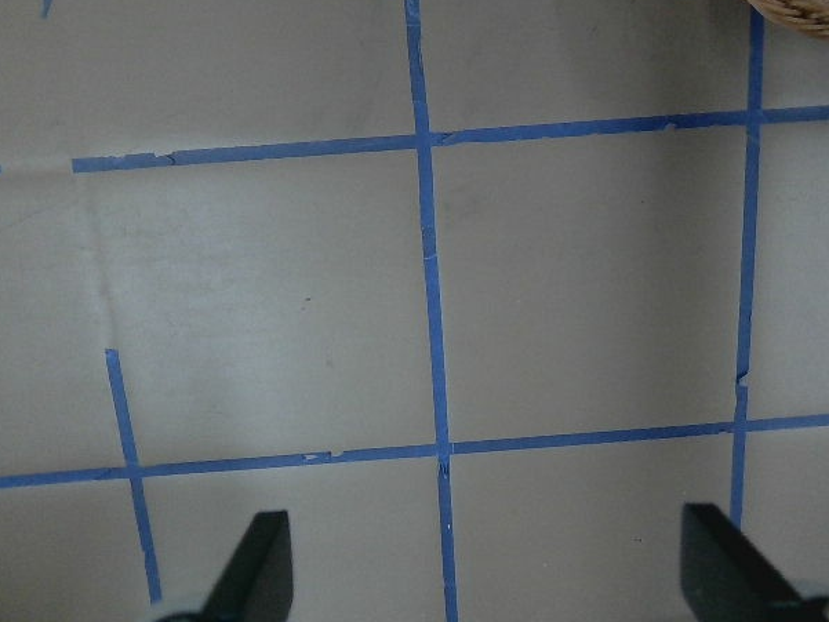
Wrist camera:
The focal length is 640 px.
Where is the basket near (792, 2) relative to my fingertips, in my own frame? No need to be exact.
right 19 cm, up 20 cm, forward 23 cm
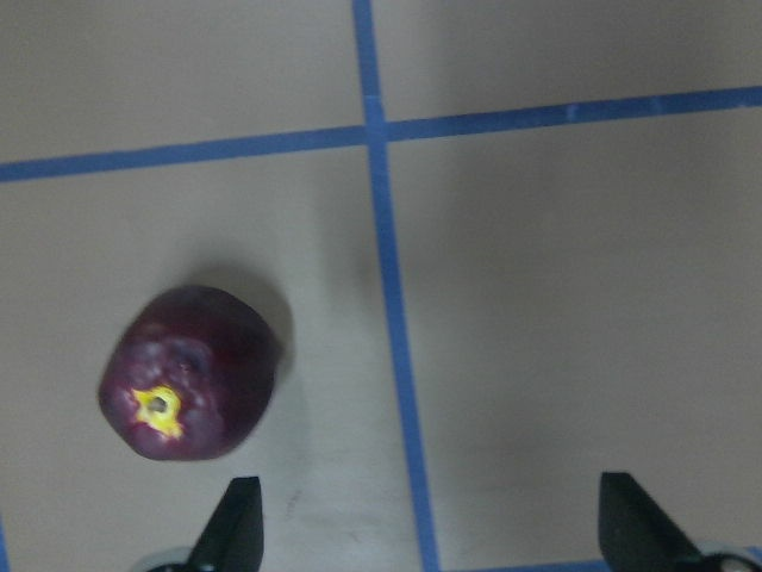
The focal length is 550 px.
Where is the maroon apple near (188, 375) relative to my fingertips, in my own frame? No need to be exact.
left 10 cm, up 1 cm, forward 8 cm
